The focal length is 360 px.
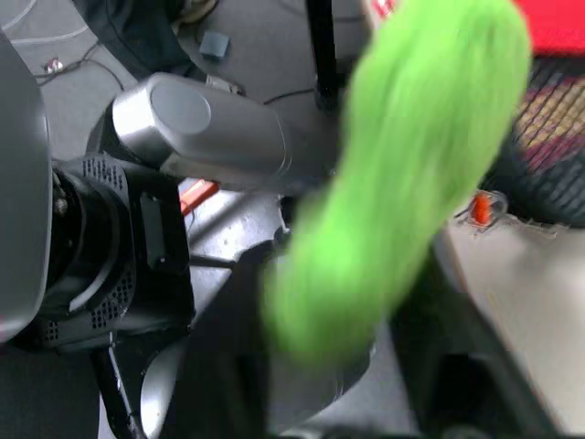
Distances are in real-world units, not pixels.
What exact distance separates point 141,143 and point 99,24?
663 millimetres

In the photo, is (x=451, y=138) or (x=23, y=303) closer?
(x=451, y=138)

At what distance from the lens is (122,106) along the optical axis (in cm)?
28.6

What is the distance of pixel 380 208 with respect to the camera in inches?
2.38

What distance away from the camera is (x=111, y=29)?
0.776 metres

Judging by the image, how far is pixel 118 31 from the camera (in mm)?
780

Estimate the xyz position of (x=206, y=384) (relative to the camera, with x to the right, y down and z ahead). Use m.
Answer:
(-0.014, 0.029, 0.064)

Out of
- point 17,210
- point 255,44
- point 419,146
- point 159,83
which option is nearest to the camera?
point 419,146

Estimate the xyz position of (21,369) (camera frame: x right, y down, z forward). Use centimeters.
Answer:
(-12.3, 6.9, 16.5)

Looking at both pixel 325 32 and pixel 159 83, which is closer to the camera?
pixel 159 83

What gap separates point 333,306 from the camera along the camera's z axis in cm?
6.3

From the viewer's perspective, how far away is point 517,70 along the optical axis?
0.210 feet

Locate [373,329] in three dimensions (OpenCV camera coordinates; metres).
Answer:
(0.016, 0.020, 0.067)

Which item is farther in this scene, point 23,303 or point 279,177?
point 279,177

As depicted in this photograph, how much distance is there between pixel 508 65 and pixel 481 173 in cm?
1.9

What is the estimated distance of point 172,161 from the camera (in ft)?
0.987

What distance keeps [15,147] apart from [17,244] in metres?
0.032

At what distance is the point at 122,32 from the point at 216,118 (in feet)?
2.095

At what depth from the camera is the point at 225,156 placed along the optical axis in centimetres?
33.6

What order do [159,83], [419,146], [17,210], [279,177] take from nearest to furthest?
[419,146] → [17,210] → [159,83] → [279,177]

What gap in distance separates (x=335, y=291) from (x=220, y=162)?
0.290 meters

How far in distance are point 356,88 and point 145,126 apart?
0.250 meters

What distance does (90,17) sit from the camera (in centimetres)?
74.7
